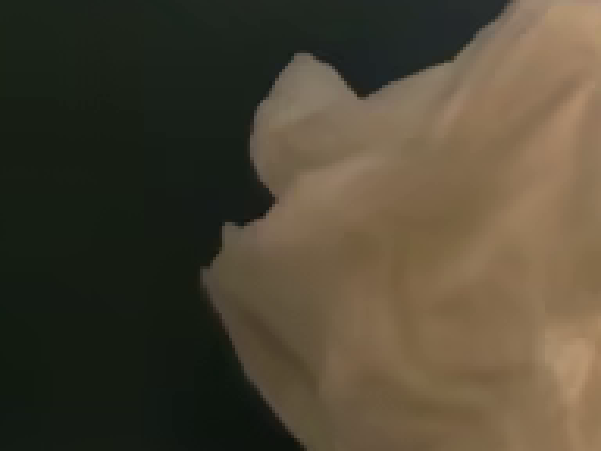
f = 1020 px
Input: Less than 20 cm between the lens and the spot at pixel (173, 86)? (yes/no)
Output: yes
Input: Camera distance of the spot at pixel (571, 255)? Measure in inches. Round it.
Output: That's 3 in.
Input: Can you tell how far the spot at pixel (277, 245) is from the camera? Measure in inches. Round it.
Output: 3 in or so.
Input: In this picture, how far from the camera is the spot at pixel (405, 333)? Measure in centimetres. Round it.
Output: It's roughly 8 cm from the lens.
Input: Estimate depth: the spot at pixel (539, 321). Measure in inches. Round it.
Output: Roughly 3 in.
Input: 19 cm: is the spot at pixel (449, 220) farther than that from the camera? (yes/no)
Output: no
